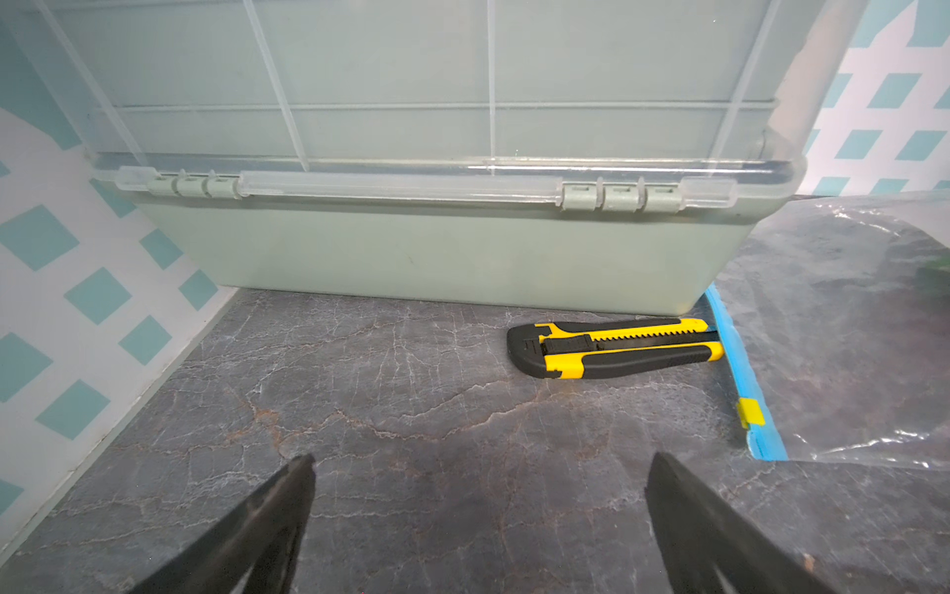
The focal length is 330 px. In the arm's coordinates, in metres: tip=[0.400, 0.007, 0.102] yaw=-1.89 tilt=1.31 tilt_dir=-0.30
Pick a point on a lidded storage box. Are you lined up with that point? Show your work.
Lidded storage box: at (437, 246)
Where the gripper would land, going straight down: (488, 557)
Offset right in the picture ~ -0.027 m
Offset up in the picture ~ 0.134 m
Picture right, in the arm's axes = (cos(yaw), sin(yaw)) = (cos(-1.89), sin(-1.89)) = (-0.314, -0.949)
Picture up, in the arm's axes = (-sin(yaw), cos(yaw)) = (0.949, -0.314)
Move = offset right * picture right + offset up * picture up = -0.027 * (-0.314, -0.949) + 0.134 * (0.949, -0.314) = (0.136, -0.016) m
Target = tip + move = (0.400, 0.007) + (0.136, -0.016) = (0.536, -0.009) m
Distance to move = sqrt(0.136**2 + (-0.016)**2) = 0.137 m
Lined up (within 0.02 m)? 0.137 >= 0.02, so no
